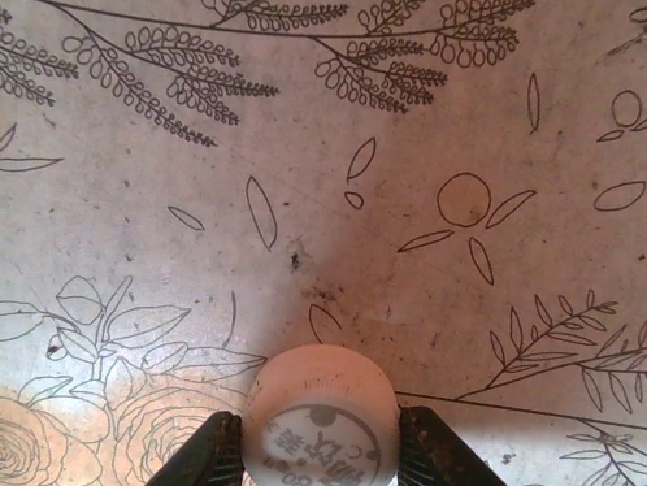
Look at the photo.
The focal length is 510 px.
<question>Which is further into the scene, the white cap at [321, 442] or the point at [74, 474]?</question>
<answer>point at [74, 474]</answer>
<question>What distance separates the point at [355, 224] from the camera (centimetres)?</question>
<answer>8.9</answer>
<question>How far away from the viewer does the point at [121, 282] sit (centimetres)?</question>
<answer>9.4</answer>
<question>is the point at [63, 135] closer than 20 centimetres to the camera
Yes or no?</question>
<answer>yes</answer>
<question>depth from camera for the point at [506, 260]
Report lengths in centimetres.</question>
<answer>8.9</answer>
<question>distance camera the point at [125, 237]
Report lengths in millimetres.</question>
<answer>92</answer>
